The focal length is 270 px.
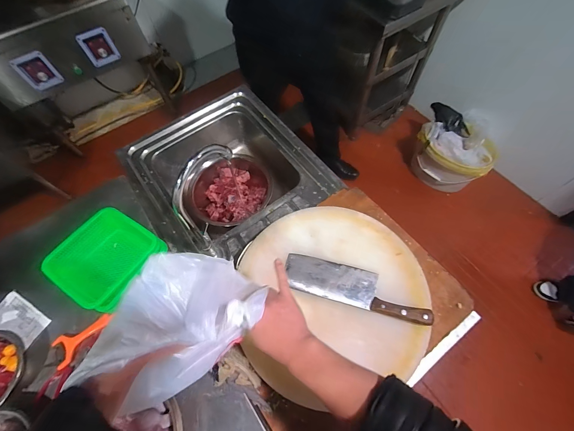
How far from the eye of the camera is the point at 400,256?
0.63 metres

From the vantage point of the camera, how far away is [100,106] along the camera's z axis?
2201 mm

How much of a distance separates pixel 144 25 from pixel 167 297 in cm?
248.4

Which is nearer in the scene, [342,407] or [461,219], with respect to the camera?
[342,407]

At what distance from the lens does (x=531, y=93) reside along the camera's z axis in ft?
5.11

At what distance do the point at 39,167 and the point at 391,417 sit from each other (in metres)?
2.53

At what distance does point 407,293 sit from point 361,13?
56.37 inches

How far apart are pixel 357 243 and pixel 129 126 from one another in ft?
6.91

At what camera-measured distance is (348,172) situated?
68.29 inches

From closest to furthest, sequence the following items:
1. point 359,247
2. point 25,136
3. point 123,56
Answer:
1. point 359,247
2. point 123,56
3. point 25,136

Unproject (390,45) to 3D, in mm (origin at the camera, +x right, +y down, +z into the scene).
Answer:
(588, -965, 1546)

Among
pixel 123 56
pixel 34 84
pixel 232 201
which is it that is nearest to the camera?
pixel 232 201

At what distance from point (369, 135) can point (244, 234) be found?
1407 mm

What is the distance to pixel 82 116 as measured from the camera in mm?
2169

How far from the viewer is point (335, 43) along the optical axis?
152.4cm

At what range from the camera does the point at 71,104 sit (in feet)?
6.83

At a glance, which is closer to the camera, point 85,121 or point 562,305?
point 562,305

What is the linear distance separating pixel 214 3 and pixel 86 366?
8.687 ft

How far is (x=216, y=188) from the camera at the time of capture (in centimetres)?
93.0

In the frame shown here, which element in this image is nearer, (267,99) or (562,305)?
(267,99)

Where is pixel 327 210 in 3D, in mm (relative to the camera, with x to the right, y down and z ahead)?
(102, -13, 675)

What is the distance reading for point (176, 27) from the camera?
7.249ft

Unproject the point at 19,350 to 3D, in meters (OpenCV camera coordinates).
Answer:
(-0.571, 0.289, 0.582)
